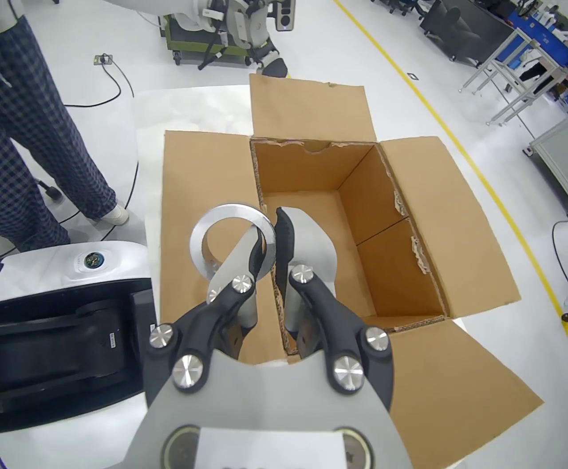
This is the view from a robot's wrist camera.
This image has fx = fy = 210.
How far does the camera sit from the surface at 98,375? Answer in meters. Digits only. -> 0.557
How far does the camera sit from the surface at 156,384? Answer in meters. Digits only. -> 0.061
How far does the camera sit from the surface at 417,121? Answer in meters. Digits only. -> 1.875
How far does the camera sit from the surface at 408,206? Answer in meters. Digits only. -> 0.323
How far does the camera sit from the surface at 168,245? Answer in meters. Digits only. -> 0.235
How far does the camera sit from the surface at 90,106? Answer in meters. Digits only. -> 1.233
